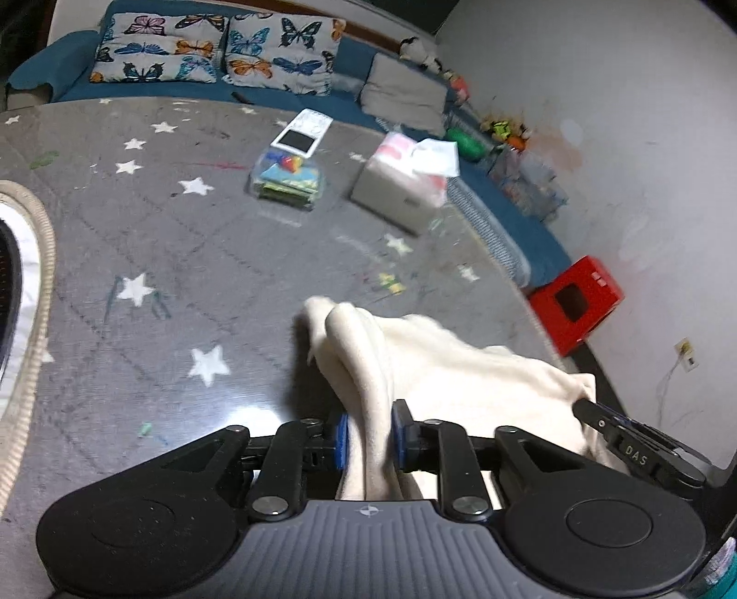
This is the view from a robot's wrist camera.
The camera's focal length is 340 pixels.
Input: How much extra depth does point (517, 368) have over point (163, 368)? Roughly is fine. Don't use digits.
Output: ten centimetres
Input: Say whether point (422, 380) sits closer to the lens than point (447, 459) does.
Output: no
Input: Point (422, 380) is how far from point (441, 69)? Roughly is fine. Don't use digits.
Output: two hundred fifty-four centimetres
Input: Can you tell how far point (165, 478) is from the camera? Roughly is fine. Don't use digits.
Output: six centimetres
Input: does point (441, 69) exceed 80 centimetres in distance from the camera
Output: yes
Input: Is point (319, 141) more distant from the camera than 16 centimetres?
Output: yes
